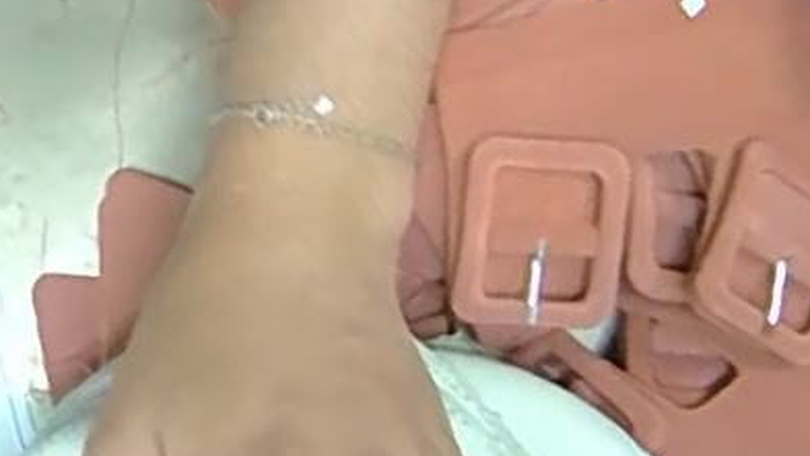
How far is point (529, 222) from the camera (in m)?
0.33
